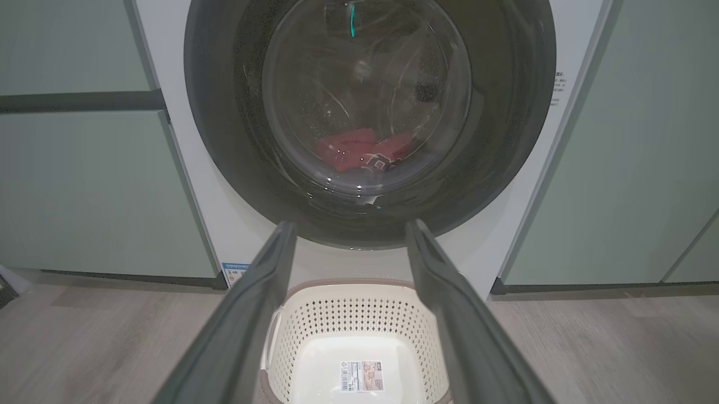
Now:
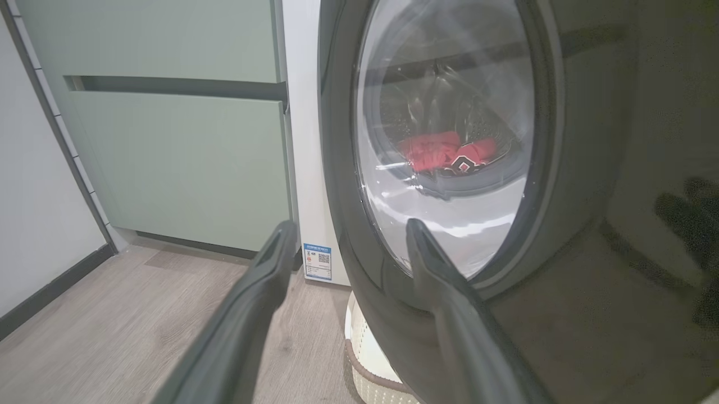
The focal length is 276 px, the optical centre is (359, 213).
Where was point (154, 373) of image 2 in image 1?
out of view
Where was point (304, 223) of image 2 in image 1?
[217, 241]
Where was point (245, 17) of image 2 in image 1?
[96, 17]
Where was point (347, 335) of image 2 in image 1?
[263, 367]
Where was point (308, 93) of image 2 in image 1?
[186, 100]
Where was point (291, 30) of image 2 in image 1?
[150, 29]
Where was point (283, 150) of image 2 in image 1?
[175, 164]
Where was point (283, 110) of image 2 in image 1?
[166, 120]
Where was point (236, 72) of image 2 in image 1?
[100, 81]
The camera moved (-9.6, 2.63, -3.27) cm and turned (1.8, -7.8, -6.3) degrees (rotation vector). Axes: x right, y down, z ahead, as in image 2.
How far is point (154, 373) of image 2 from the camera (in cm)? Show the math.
Same point in image 1: out of view, so can't triangulate
Estimated depth ≈ 54.7 cm
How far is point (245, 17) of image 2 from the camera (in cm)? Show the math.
Same point in image 1: (96, 17)
Lens distortion: too large to triangulate
Estimated depth ≈ 44.7 cm
